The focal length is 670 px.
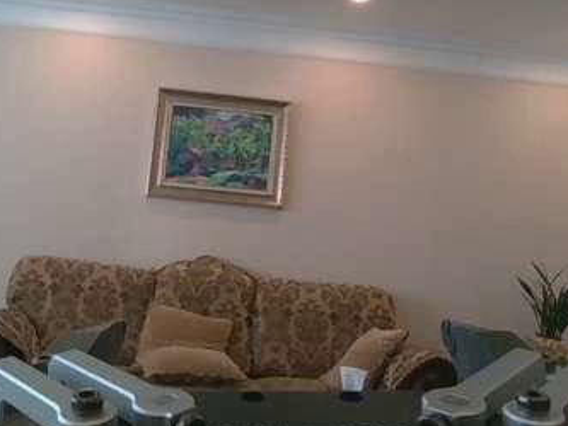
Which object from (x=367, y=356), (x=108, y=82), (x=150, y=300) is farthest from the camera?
(x=108, y=82)

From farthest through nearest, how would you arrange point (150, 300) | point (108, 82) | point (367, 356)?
point (108, 82) > point (150, 300) > point (367, 356)

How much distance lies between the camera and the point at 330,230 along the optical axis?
13.422 feet

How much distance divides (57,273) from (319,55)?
6.799 ft

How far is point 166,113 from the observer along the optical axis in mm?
4018

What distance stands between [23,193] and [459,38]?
9.468ft

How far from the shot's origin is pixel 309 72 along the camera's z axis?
419.1 centimetres

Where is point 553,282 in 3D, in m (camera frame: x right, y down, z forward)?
(1.667, 0.425, 4.240)

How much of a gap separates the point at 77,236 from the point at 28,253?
0.976ft

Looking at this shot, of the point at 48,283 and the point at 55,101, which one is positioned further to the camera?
the point at 55,101

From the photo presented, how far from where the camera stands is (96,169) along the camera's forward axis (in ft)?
12.92

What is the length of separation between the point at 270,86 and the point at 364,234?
1.09 m

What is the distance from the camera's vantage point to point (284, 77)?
4.16m

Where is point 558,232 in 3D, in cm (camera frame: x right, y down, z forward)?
(172.2, 11.9, 428.3)

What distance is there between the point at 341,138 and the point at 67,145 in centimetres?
167.5

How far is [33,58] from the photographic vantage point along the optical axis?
3.96m

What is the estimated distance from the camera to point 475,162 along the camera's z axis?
4.26 meters

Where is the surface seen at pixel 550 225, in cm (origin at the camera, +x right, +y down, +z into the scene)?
(166.9, 7.6, 428.3)

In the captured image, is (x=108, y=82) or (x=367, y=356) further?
(x=108, y=82)

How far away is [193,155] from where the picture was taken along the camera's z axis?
13.180ft

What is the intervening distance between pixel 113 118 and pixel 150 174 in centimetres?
41.8

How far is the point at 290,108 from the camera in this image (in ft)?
13.53

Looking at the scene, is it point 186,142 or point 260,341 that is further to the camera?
point 186,142
